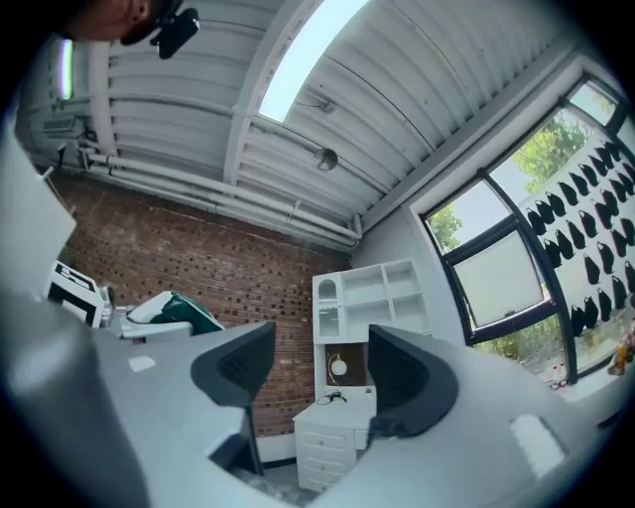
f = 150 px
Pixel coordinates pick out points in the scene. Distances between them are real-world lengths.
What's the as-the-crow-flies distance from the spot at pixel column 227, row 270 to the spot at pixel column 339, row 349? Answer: Approximately 1.47 metres
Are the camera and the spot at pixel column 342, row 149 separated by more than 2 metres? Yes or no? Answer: No
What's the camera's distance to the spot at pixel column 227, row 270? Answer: Approximately 1.35 metres
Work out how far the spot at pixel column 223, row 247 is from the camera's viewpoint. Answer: Approximately 1.43 metres
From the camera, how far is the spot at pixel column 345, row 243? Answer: Approximately 2.02 metres
